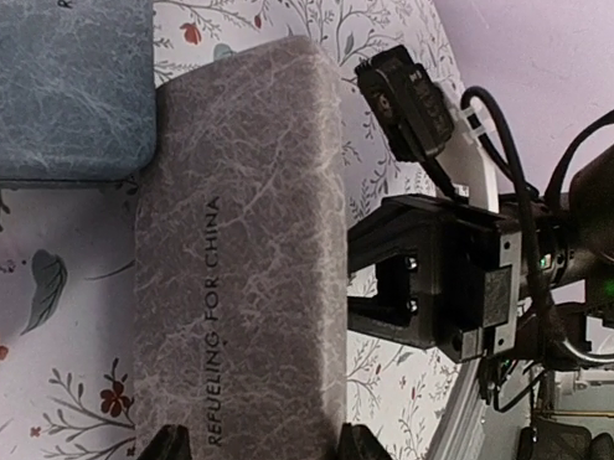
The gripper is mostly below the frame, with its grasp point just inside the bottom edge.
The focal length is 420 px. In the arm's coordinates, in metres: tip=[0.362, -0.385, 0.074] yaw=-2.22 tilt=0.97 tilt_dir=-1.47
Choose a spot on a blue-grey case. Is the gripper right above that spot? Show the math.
Blue-grey case: pixel (47, 96)
Where the gripper would land: (246, 438)
Gap right in the image ≈ -0.046 m
Gap up in the image ≈ 0.087 m
Image right, in the arm's axes = (cos(yaw), sin(yaw)) = (cos(-2.22), sin(-2.22)) = (-0.605, -0.797)
Image up, in the arm's axes = (-sin(yaw), cos(yaw)) = (0.797, -0.605)
Move = gap right · image right + gap up · image up = -0.046 · (-0.605, -0.797) + 0.087 · (0.797, -0.605) = (0.097, -0.016) m
Target = tip + move = (0.362, -0.385) + (0.097, -0.016) = (0.459, -0.401) m
Length of the move = √(0.097² + (-0.016)²) = 0.098 m
Lined up (within 0.02 m)? 0.098 ≥ 0.02, so no
